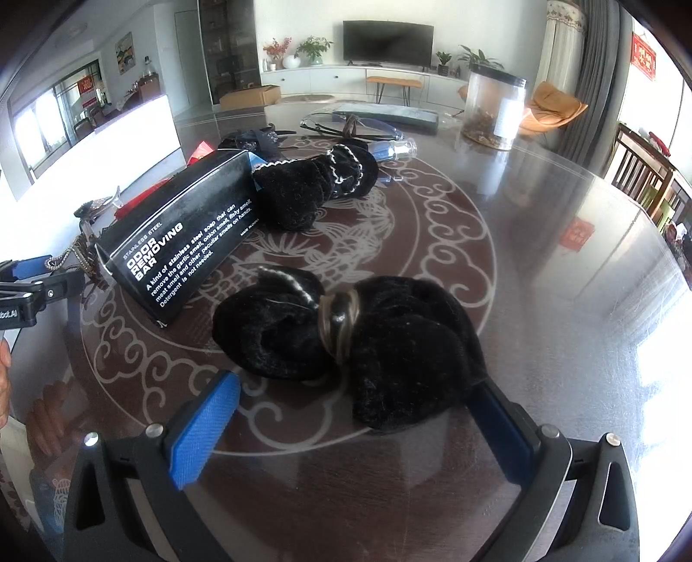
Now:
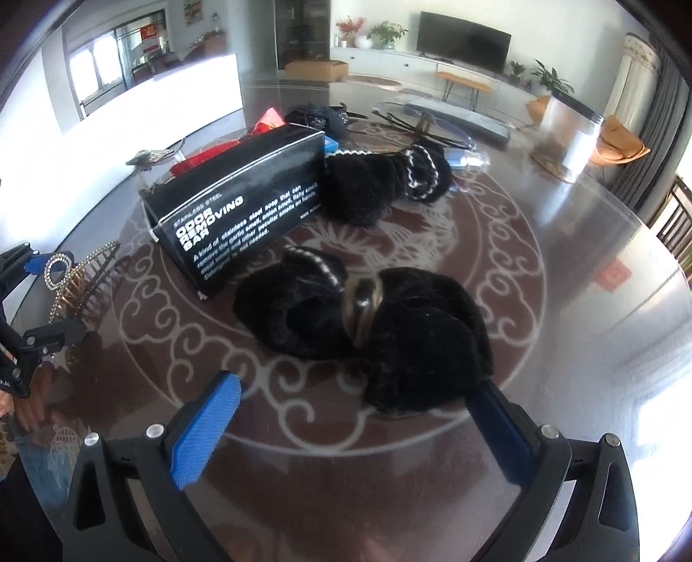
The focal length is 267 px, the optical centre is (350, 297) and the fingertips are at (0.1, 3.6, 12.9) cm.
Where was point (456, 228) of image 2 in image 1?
[391, 214]
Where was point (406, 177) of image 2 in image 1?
[331, 175]
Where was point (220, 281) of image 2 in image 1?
[176, 307]
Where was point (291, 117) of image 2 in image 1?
[222, 145]
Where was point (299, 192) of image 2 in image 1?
[234, 211]
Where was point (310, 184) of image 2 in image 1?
[243, 201]
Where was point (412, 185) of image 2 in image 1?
[339, 182]
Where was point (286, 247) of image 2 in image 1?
[235, 265]
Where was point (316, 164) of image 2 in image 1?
[245, 182]
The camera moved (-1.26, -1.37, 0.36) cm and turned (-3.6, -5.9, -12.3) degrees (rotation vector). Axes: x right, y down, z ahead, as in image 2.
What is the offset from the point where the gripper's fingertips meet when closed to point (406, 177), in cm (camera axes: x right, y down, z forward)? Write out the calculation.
In image 1: (331, 175)
Lens distortion: small
Without the rotation = (331, 175) rotated by (3.6, 5.9, 12.3) degrees = (387, 155)
Shift in y = 155 − 177 = -22 px
Pixels from centre = 155 − 297 = -142 px
Depth = (focal length × move down − pixels from centre × move ahead) / shift = (267 × (-1.37) − (-142) × 0.36) / (-22) = (-365.79 − (-51.12)) / (-22) = -314.67 / (-22) = 14.3 cm
Right of the camera ≈ 3.3 cm
Down from the camera ≈ -7.0 cm
From the fingertips = (right, down, depth) − fingertips = (3.3, -7.0, 14.3) − (0.1, 3.6, 12.9) = (3.2, -10.6, 1.4) cm
Between the fingers? no
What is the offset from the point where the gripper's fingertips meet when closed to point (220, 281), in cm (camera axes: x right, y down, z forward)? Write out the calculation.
In image 1: (176, 307)
Lens distortion: too large to triangulate
Depth ≈ 13.5 cm
Right of the camera ≈ -7.2 cm
Down from the camera ≈ -0.9 cm
From the fingertips = (right, down, depth) − fingertips = (-7.2, -0.9, 13.5) − (0.1, 3.6, 12.9) = (-7.3, -4.5, 0.6) cm
Between the fingers? no
